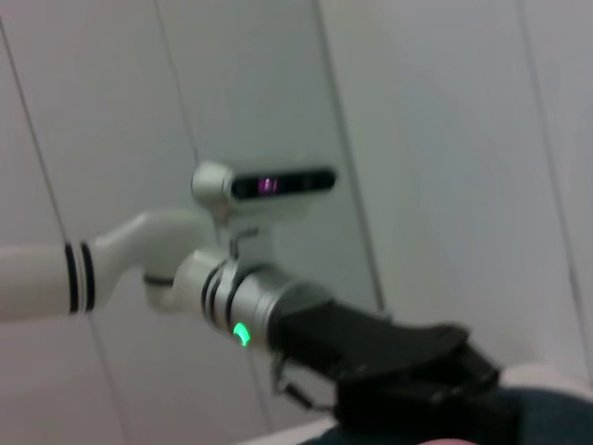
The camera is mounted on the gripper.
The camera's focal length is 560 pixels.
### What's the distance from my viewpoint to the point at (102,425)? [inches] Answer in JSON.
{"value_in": 50.5}

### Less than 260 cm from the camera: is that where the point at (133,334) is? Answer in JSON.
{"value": true}

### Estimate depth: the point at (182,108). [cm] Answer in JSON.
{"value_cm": 109.6}

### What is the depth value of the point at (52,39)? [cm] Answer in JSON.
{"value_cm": 103.5}

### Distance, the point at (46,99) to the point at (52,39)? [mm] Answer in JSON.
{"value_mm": 109}

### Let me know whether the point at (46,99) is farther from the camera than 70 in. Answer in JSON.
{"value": false}

